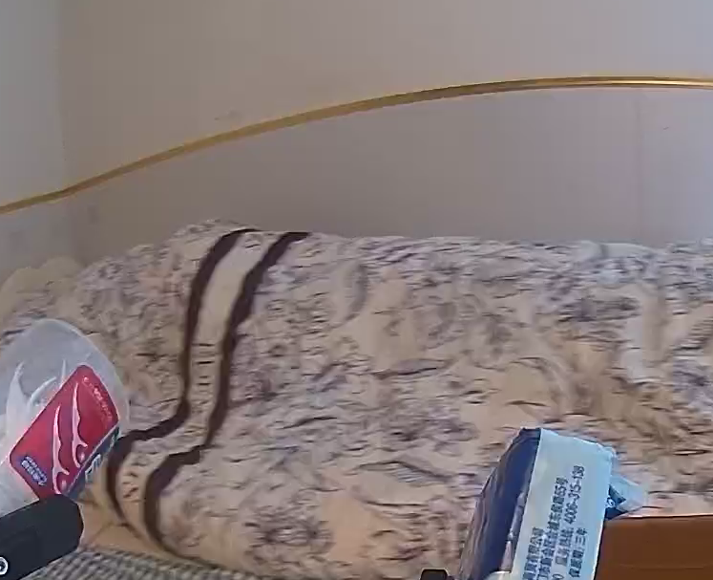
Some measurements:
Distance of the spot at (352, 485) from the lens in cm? From the lens, the spot at (352, 485) is about 64.5cm away.
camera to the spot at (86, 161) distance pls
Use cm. The distance from the camera to the spot at (86, 161) is 180.7cm.
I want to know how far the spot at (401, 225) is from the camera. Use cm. From the viewpoint of this photo, the spot at (401, 225) is 137.6cm away.
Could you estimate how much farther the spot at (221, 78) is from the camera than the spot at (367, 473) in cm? The front-to-back separation from the spot at (367, 473) back to the spot at (221, 78) is 86.8cm.
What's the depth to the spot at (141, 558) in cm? The distance from the camera to the spot at (141, 558) is 71.2cm.
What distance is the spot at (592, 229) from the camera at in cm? From the viewpoint of this photo, the spot at (592, 229) is 120.0cm away.
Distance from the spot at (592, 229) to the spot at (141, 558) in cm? The spot at (141, 558) and the spot at (592, 229) are 105.8cm apart.
